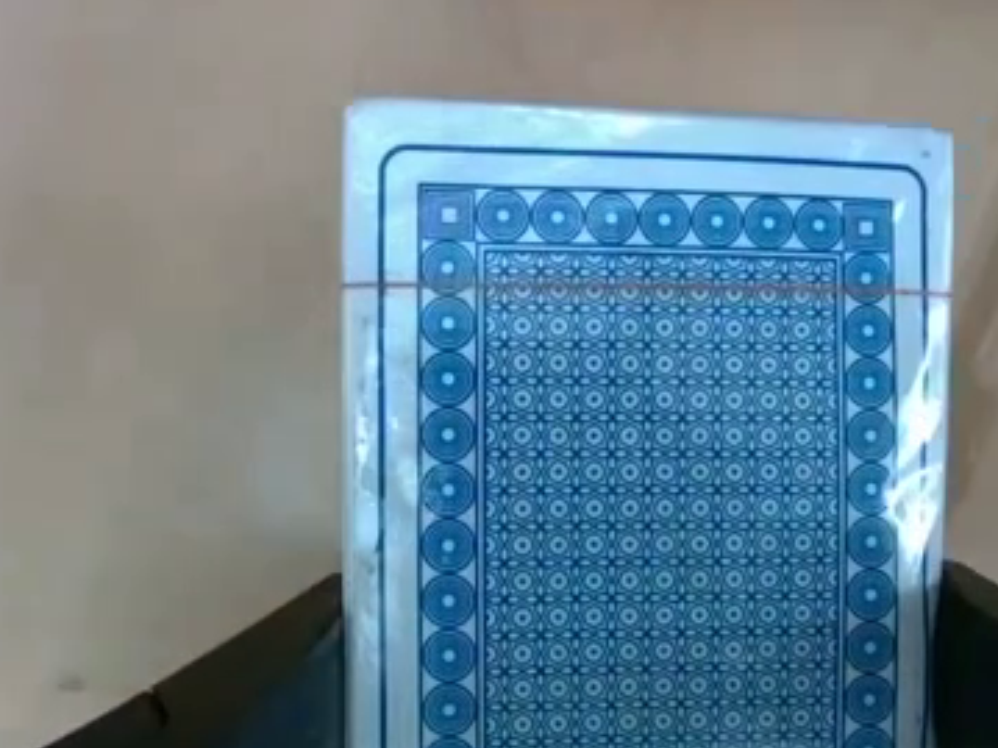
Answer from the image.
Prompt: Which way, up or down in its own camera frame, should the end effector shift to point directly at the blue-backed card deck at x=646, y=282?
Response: Up.

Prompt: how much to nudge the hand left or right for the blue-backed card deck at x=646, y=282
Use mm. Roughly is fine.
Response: Just about 2 mm left.

